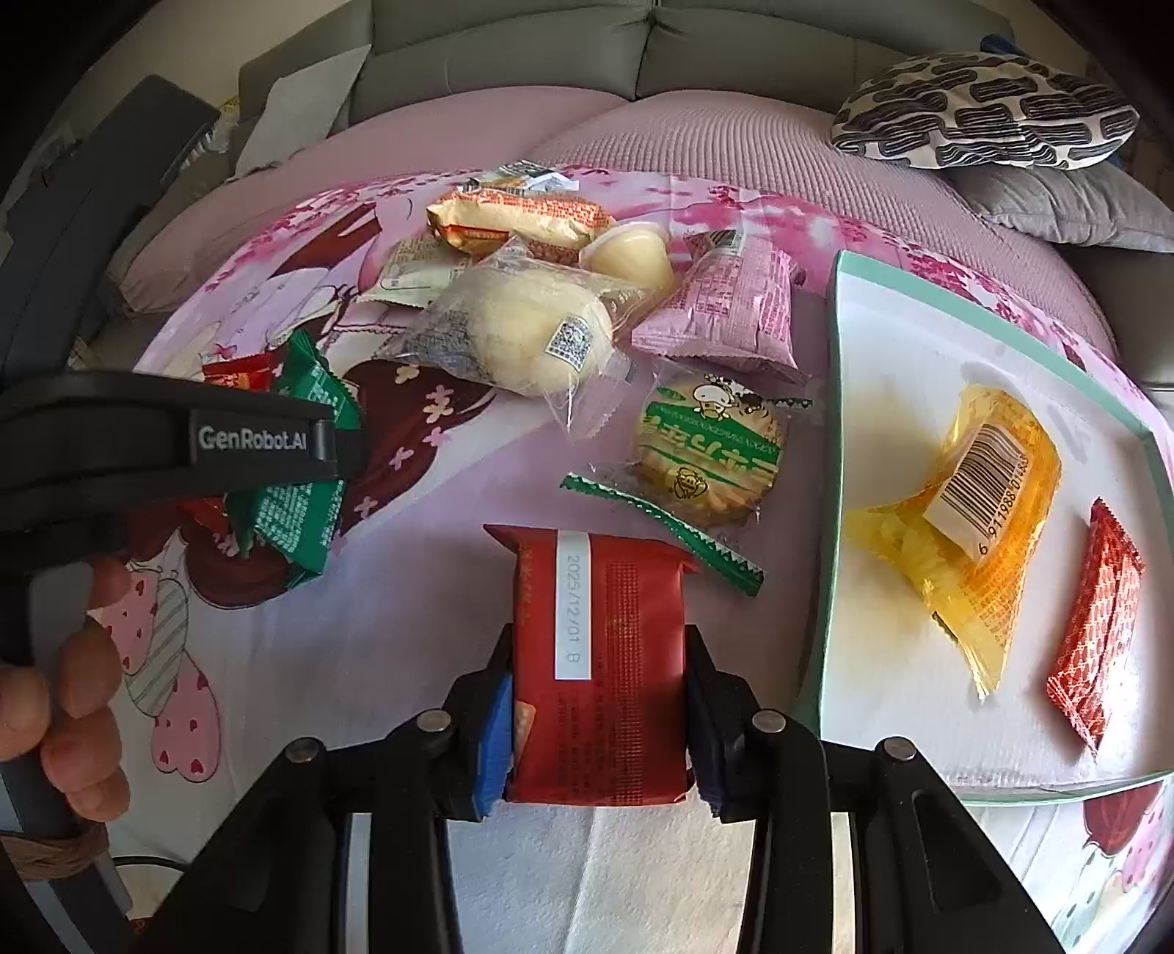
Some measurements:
Next: the pink pack at [727, 309] or the dark red snack pack at [599, 661], which is closer to the camera? -> dark red snack pack
What does the round cookie pack at [705, 456] measure across in cm? Leave out the unit. -> 4.7
How far away from the viewer does the gold-orange pack at [514, 217] sit in cm? Leave out the unit. -> 17.4
Which is farther out, the white tray at [910, 353] or the green pack at [301, 507]? -> white tray
Who's closer to the camera, the jelly cup at [632, 257] or the round cookie pack at [705, 456]? -> round cookie pack
how far away is the yellow packet at [962, 514] from the camera in this shot
Measure in cm. Leave out the unit. -> 9.5
